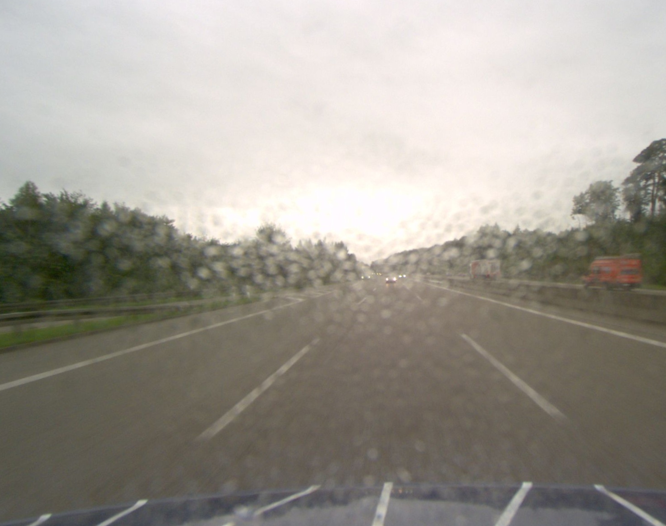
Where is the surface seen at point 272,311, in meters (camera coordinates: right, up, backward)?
(-2.66, -2.33, -19.79)

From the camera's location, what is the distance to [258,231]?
62285mm

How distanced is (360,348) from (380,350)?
61 centimetres

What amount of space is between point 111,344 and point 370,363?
7.62 meters

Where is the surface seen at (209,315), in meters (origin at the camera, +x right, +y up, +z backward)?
(-5.20, -2.36, -18.94)

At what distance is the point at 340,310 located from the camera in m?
19.2

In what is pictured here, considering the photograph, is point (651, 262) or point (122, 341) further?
point (651, 262)

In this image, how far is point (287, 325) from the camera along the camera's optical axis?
14.3m

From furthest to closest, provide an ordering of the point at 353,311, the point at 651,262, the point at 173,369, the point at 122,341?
the point at 651,262 → the point at 353,311 → the point at 122,341 → the point at 173,369

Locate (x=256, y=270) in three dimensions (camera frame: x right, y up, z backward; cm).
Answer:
(-1014, -117, -6039)

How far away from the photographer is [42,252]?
44.9 metres

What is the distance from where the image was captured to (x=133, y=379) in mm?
7421

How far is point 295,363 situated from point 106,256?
4530 cm

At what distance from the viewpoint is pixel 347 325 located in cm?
1330

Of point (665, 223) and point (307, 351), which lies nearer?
point (307, 351)

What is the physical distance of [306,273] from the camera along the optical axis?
237 ft

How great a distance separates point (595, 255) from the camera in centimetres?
6644

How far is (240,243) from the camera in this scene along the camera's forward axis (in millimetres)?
76436

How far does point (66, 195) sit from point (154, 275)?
28.8 m

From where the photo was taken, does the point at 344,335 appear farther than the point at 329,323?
No

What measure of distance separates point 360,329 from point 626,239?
68076 mm

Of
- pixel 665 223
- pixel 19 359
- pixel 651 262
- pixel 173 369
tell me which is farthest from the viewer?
pixel 665 223

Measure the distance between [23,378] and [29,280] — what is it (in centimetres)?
3954
